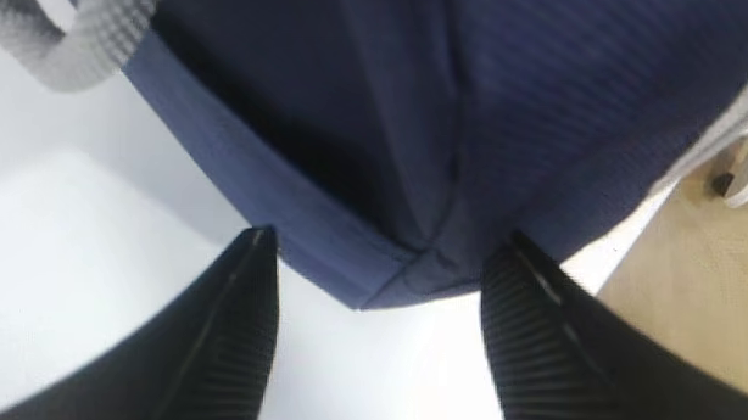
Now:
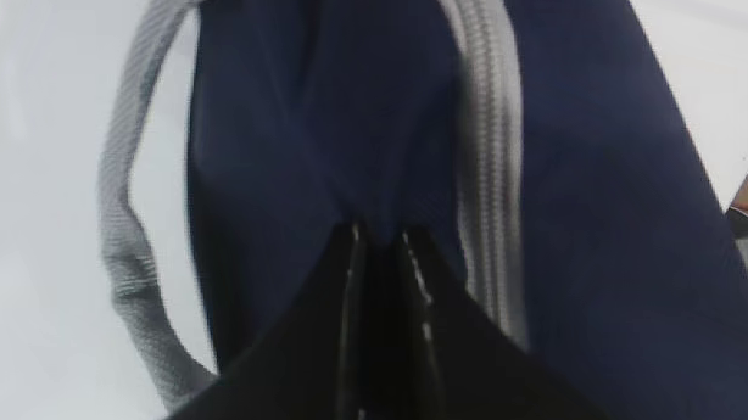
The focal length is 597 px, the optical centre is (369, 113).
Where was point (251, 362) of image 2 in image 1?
on the gripper
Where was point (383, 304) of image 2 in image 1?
on the gripper
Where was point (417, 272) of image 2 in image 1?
on the gripper
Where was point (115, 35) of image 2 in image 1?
out of view
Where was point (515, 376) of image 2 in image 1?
on the gripper
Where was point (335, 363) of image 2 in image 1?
on the gripper
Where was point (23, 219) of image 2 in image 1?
out of view
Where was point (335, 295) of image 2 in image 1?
on the gripper
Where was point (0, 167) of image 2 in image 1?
out of view
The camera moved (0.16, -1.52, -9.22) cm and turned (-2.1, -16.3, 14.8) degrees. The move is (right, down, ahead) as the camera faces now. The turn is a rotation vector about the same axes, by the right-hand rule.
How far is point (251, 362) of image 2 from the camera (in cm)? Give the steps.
In image 1: it moves with the camera, so can't triangulate
Estimated depth ≈ 7.3 cm
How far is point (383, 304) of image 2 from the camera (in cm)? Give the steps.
In image 1: it moves with the camera, so can't triangulate
Estimated depth ≈ 10.7 cm
